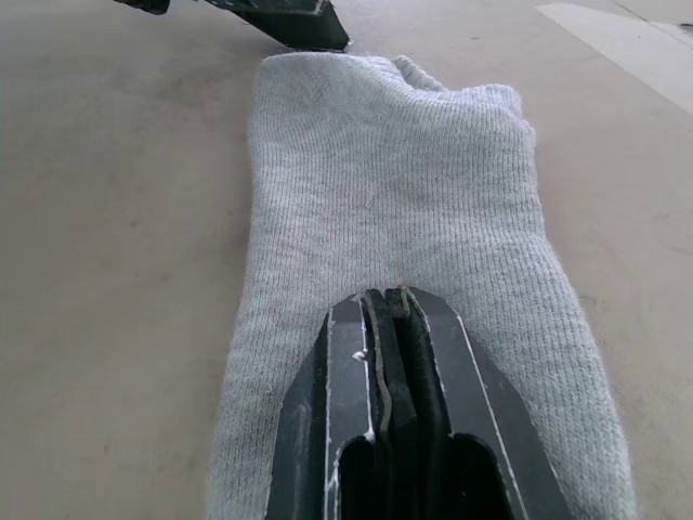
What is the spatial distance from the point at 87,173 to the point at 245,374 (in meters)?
0.089

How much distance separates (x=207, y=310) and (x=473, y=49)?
6.38 inches

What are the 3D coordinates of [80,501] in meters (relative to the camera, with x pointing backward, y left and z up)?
(-0.078, 0.050, -0.046)

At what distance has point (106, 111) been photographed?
5.91 inches

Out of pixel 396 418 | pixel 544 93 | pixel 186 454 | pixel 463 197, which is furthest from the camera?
pixel 544 93

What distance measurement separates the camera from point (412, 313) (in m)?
0.082

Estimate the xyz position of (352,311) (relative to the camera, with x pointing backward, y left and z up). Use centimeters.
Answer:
(-8.4, -0.1, -1.1)

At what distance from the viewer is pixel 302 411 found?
0.062 meters

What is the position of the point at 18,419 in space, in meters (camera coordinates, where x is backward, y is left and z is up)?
(-0.088, 0.068, -0.034)

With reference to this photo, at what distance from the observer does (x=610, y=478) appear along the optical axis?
0.068 meters

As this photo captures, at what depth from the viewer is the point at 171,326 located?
10.1 cm

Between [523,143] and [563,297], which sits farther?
[523,143]

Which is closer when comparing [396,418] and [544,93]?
[396,418]

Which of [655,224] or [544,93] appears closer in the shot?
[655,224]

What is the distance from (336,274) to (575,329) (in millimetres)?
54

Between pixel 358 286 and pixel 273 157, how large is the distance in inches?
2.05

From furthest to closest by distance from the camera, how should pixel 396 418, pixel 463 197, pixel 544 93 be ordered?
pixel 544 93, pixel 463 197, pixel 396 418

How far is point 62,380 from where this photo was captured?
3.65 inches

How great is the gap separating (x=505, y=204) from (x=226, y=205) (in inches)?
3.04

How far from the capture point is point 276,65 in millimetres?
151

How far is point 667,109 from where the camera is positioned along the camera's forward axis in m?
0.157

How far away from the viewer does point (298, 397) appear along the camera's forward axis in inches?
2.54
